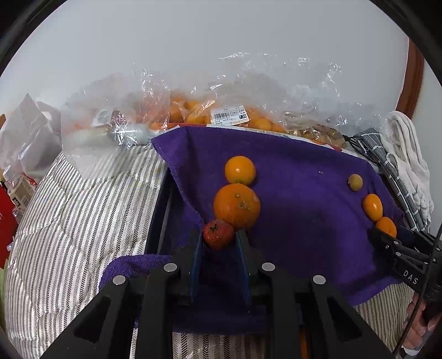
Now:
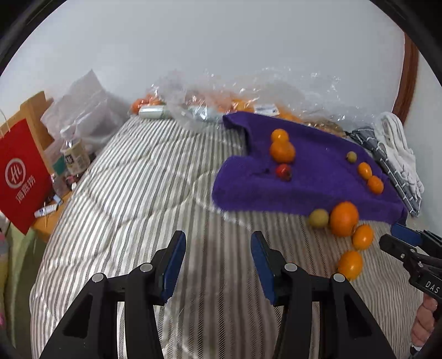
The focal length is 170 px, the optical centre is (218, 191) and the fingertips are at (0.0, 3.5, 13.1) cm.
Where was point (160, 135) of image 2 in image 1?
[76, 181]
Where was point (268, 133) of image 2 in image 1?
[221, 164]
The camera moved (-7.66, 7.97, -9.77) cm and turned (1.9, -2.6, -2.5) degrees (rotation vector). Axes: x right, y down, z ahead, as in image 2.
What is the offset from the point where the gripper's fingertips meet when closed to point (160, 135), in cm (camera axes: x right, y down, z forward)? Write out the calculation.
Match in image 1: (76, 181)
Lens distortion: too large to triangulate
Depth by eye ≈ 28.0 cm
Right of the camera ≈ -10.4 cm
Down from the camera ≈ -10.0 cm
Offset = (right, down, depth) - fingertips = (-10.4, -10.0, 28.0) - (0.0, 3.5, 13.1) = (-10.4, -13.5, 14.9) cm
If I closed now, would that point be between the fingertips? no
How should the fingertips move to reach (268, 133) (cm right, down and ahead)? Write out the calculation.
Match in image 1: (221, 164)
Lens distortion: too large to triangulate
Depth by eye ≈ 29.8 cm
Right of the camera ≈ 9.4 cm
Down from the camera ≈ -10.9 cm
Offset = (right, down, depth) - fingertips = (9.4, -10.9, 29.8) - (0.0, 3.5, 13.1) = (9.4, -14.4, 16.7) cm
If I closed now, would that point be between the fingertips? no
